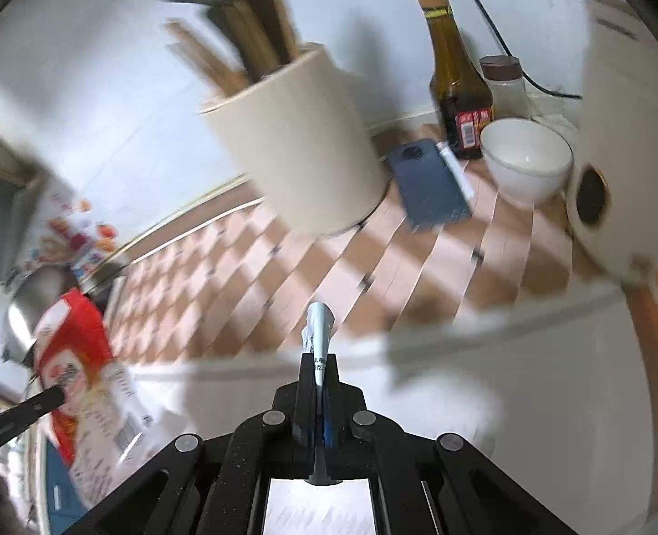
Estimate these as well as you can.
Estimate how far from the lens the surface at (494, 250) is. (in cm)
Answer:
21.8 cm.
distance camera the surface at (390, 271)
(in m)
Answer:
0.252 m from the camera.
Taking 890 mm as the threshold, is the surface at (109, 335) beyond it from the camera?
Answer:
No.
